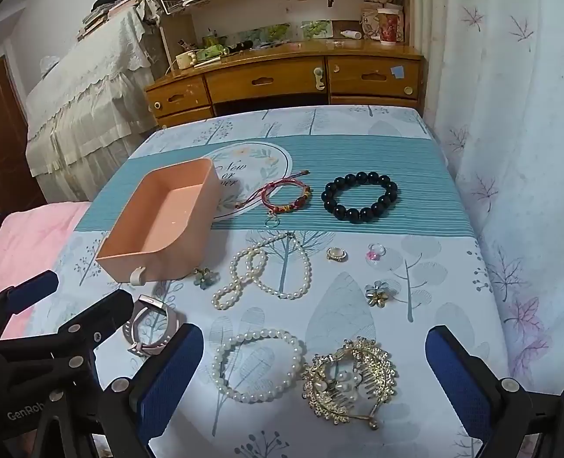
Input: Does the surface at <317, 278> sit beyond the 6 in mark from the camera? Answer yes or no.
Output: Yes
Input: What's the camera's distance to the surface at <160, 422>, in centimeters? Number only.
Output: 6.5
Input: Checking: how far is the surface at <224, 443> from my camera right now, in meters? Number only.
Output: 0.185
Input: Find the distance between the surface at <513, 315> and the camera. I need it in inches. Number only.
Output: 13.3
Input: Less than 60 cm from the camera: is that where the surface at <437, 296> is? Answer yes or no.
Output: Yes
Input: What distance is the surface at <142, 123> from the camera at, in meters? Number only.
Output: 1.517
